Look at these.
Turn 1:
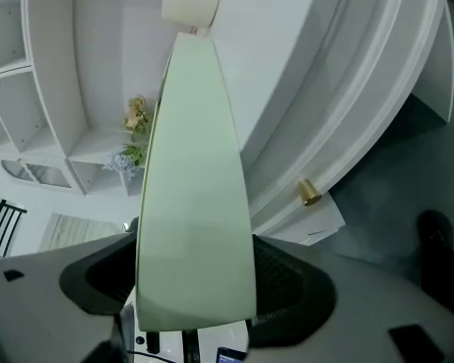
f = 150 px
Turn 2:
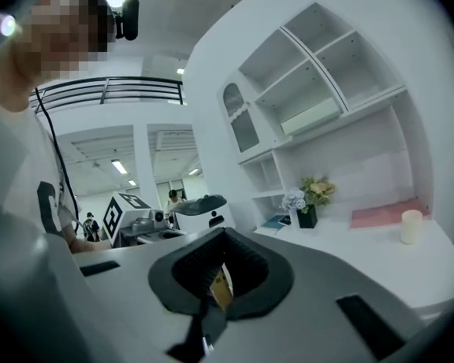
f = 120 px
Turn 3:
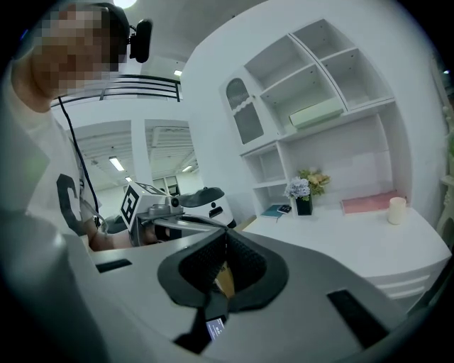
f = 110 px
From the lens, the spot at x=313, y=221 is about 19.1 in away.
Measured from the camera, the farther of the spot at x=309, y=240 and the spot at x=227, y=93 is the spot at x=227, y=93.
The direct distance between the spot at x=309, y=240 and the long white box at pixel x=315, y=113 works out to 21.9 in.
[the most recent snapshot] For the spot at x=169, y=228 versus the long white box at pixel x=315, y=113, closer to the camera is the spot at x=169, y=228.
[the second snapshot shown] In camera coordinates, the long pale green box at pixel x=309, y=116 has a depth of 14.4 in.
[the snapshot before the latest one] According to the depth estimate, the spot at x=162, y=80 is 74.8 in from the camera.
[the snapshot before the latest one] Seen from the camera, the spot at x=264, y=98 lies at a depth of 24.0 in.
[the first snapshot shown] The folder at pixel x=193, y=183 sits 3.2 in from the camera.
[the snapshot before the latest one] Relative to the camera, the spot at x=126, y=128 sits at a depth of 55.8 in.
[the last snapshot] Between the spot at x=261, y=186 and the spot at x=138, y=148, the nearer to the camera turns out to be the spot at x=261, y=186.
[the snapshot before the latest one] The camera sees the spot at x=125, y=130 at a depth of 57.5 in.
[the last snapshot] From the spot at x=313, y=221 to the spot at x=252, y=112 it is 29.8 in.
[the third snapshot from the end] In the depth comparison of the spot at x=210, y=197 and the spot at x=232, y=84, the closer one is the spot at x=210, y=197.
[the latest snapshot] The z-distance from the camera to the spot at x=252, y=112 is 24.6 in.
